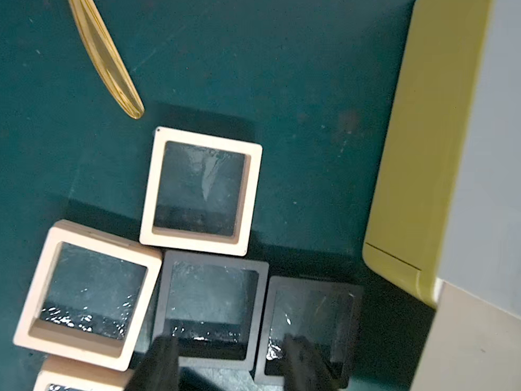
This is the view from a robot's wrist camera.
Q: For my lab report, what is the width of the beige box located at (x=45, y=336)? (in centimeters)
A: 6.8
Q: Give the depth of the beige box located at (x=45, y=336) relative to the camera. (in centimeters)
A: 21.5
